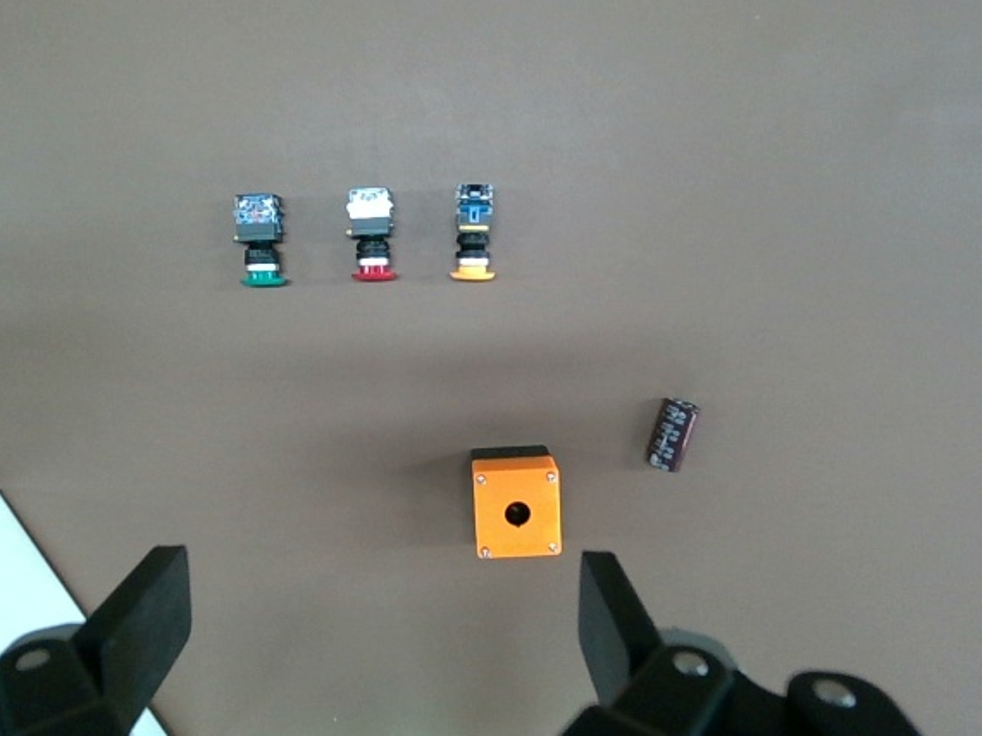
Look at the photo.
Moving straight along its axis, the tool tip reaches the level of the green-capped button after 41.7 centimetres.
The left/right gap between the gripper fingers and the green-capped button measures 13.5 centimetres left.
